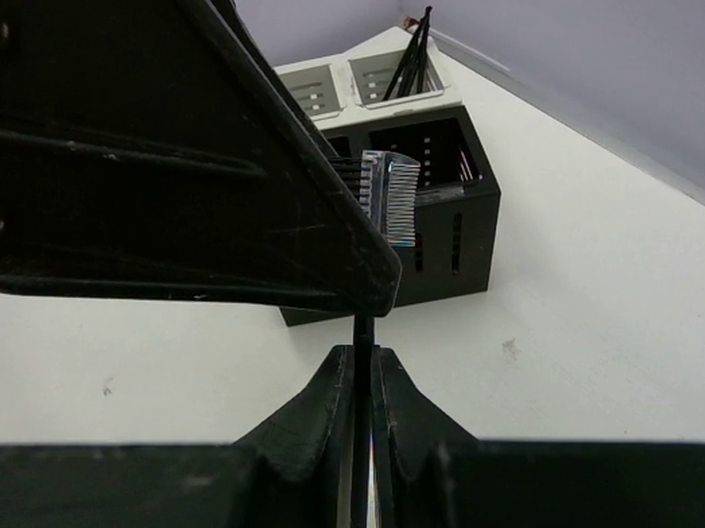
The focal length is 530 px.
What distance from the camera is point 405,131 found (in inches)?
17.59

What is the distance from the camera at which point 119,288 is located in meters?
0.096

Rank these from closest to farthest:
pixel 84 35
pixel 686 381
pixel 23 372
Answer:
1. pixel 84 35
2. pixel 686 381
3. pixel 23 372

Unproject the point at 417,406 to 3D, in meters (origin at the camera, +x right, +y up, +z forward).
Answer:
(0.012, -0.026, 0.096)

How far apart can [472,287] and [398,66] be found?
0.731 ft

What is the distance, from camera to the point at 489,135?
0.618m

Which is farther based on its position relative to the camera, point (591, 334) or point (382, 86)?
point (382, 86)

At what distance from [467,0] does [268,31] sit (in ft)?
0.865

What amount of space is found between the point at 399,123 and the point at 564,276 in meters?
0.207

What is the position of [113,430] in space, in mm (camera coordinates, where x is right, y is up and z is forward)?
(-202, -141, 445)

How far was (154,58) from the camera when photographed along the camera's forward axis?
0.087m

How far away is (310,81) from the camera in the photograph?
520 millimetres

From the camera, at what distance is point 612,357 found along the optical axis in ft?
1.413

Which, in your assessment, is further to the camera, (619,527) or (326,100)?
(326,100)

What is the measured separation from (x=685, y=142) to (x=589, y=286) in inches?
8.21

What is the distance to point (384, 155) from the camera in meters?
0.143

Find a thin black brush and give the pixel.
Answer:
[363, 326]

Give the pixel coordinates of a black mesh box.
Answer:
(442,212)

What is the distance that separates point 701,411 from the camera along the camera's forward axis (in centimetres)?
39.4
